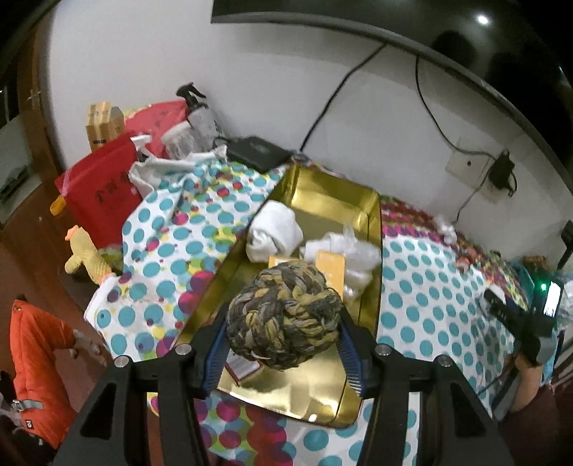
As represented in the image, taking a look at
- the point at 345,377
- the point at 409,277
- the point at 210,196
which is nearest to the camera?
the point at 345,377

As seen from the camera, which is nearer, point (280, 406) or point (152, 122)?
point (280, 406)

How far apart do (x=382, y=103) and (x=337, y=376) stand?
44.1 cm

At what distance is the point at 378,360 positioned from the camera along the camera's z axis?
0.07 metres

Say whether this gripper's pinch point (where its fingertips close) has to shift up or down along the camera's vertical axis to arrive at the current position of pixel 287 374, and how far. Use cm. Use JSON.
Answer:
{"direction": "down", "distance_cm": 8.6}

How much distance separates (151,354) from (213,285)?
0.10 meters

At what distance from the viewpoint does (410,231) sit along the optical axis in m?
0.36

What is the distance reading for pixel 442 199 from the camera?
38.7 centimetres

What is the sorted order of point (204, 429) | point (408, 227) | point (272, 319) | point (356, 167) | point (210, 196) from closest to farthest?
1. point (272, 319)
2. point (204, 429)
3. point (210, 196)
4. point (408, 227)
5. point (356, 167)

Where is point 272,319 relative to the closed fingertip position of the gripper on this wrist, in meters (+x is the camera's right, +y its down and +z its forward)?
(-0.004, -0.007, -0.049)

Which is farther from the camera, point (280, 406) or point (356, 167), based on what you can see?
point (356, 167)

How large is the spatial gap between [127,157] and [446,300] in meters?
0.59

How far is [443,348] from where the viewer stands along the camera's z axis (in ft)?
0.71

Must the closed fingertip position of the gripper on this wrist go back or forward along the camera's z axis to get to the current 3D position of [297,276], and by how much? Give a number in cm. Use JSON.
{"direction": "back", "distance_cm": 3.5}

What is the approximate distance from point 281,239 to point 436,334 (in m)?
0.25

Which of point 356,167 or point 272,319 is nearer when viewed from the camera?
point 272,319

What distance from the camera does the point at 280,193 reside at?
0.33 metres

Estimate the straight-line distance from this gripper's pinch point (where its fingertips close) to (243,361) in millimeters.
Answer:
71

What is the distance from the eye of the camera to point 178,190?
325mm

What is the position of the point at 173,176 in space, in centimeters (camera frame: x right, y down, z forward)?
(-20.8, -13.6, 36.8)

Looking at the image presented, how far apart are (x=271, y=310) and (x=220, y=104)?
1.725ft

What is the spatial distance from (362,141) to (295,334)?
1.396 ft

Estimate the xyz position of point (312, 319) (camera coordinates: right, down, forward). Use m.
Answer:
(0.012, 0.029, 0.083)

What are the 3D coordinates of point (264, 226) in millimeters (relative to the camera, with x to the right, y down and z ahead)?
(-19, -22, 228)

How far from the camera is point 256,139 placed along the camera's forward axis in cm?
44.3

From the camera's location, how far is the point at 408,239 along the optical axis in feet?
1.14

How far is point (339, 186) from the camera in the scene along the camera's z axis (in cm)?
34.8
